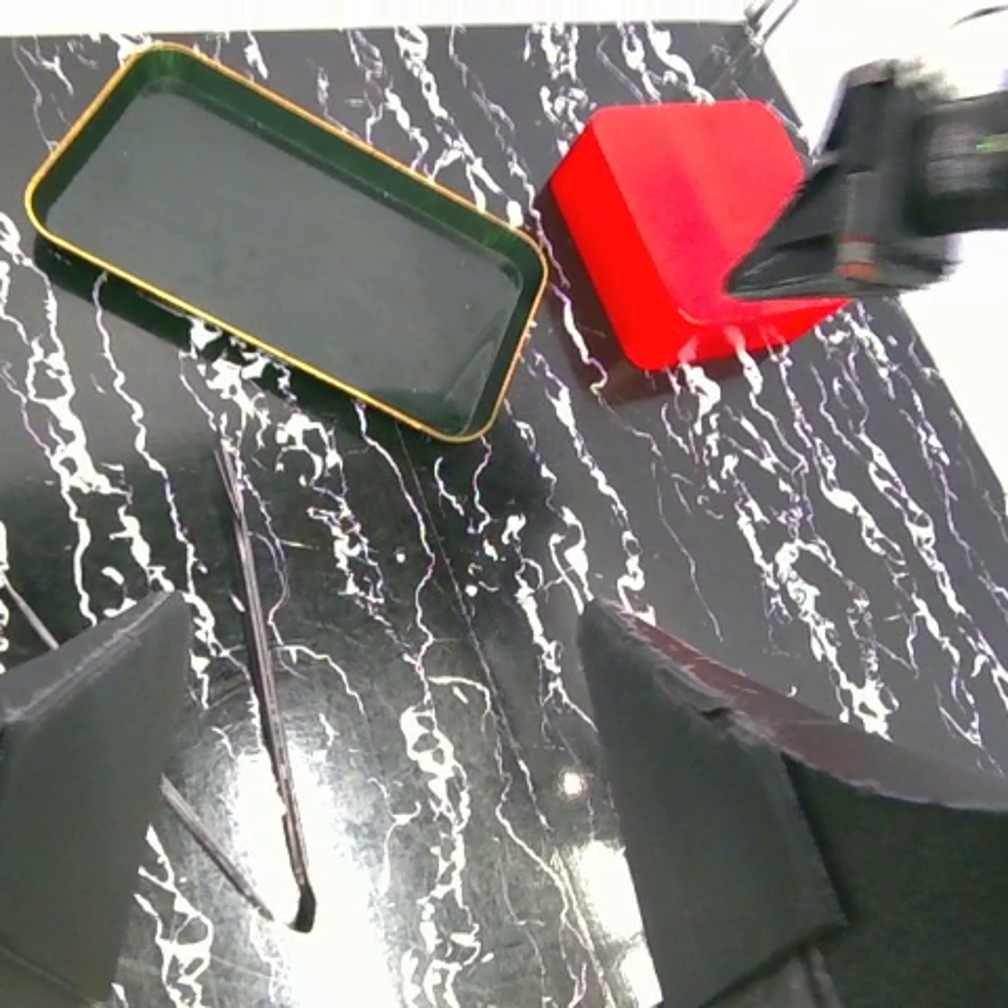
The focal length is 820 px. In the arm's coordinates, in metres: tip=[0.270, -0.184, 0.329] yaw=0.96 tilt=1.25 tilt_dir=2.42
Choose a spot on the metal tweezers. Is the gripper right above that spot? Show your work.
Metal tweezers: at (259, 652)
Where the gripper would land: (210, 756)
Gap right in the image ~ 0.022 m
Gap up in the image ~ 0.056 m
Image right, in the arm's axes = (cos(yaw), sin(yaw)) = (cos(0.96), sin(0.96)) = (0.574, 0.819)
Image up, in the arm's axes = (-sin(yaw), cos(yaw)) = (-0.819, 0.574)
Move = gap right * image right + gap up * image up = 0.022 * (0.574, 0.819) + 0.056 * (-0.819, 0.574) = (-0.033, 0.050) m
Target = tip + move = (0.270, -0.184) + (-0.033, 0.050) = (0.237, -0.134) m
Distance to move = sqrt((-0.033)**2 + 0.050**2) = 0.060 m
Lined up (within 0.02 m)? 0.060 >= 0.02, so no
